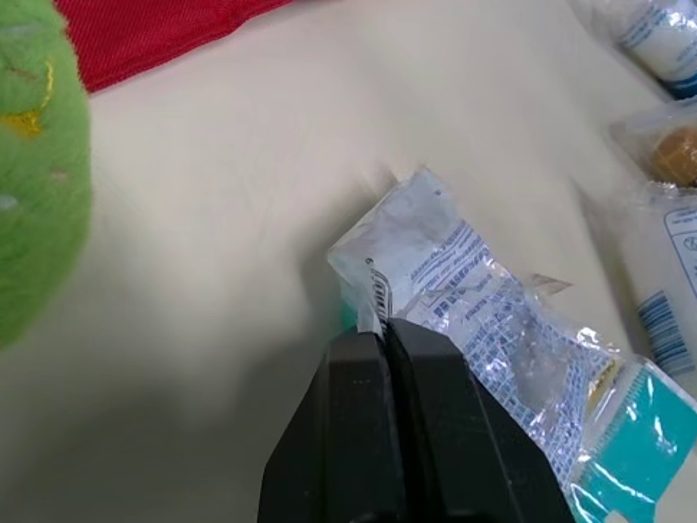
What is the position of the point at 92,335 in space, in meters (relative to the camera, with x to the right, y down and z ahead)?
(-0.043, 0.012, 0.092)

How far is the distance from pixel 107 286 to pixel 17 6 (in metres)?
0.044

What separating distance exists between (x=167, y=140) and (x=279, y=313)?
0.043m

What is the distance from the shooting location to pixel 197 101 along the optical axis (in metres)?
0.125

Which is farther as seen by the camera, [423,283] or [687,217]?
[687,217]

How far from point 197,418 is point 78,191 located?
0.042 meters

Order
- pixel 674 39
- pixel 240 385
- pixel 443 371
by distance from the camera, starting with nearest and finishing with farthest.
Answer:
pixel 443 371
pixel 240 385
pixel 674 39

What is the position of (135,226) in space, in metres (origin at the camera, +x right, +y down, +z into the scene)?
(-0.040, -0.007, 0.105)

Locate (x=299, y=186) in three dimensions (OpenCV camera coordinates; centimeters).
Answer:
(-1.1, -1.7, 13.2)

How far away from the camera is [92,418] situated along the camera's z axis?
3.41 inches

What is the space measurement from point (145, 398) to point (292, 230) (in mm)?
49

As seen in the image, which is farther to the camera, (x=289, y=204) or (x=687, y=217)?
(x=687, y=217)

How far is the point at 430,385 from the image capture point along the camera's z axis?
0.072 m

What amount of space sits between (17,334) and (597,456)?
11.8 centimetres

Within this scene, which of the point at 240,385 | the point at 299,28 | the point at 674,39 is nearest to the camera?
the point at 240,385

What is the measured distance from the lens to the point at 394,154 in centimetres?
15.5

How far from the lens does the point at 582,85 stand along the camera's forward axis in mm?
247

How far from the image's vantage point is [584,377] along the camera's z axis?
13.0 cm

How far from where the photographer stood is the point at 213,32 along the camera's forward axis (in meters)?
0.131

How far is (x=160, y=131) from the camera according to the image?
116 millimetres

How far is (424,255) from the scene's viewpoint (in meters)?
0.118

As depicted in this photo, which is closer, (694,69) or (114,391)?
(114,391)
